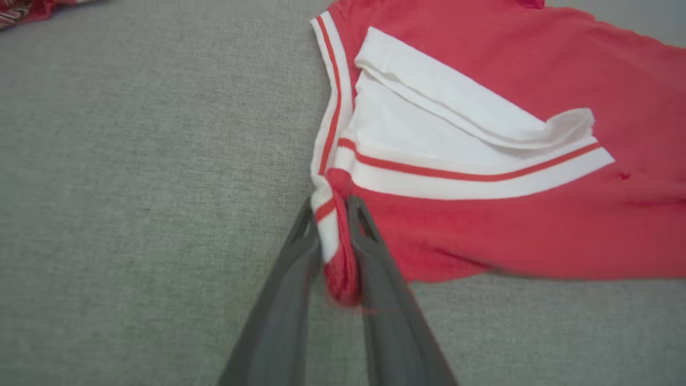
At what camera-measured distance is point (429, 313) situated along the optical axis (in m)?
0.113

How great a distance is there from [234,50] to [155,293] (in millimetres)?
137

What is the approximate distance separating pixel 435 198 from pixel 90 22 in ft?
0.770

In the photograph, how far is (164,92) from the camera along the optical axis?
140 millimetres

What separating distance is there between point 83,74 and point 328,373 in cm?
19.8

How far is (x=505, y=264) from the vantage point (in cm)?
12.1

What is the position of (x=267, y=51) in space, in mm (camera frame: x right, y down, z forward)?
(-45, -83, 160)

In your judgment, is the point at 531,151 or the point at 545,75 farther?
the point at 545,75

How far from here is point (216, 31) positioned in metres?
0.163

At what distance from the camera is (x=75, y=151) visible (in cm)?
12.2

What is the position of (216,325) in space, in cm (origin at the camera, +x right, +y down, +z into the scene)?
(-5.0, 5.6, 10.4)

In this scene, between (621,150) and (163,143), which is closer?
(163,143)

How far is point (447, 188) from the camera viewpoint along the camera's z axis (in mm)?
130

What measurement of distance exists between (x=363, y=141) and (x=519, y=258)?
9.3 cm

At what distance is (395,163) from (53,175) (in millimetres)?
162

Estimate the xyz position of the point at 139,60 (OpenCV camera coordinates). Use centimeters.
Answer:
(-11.6, -7.3, 14.7)

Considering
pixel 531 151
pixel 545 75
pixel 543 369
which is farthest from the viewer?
pixel 545 75

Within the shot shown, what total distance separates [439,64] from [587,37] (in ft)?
0.511

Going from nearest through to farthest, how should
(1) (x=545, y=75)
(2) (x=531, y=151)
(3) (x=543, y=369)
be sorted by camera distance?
(3) (x=543, y=369)
(2) (x=531, y=151)
(1) (x=545, y=75)

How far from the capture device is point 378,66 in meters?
0.150

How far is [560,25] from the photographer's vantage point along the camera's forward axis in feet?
0.676

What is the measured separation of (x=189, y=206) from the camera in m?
0.118

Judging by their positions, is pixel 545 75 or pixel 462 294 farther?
pixel 545 75
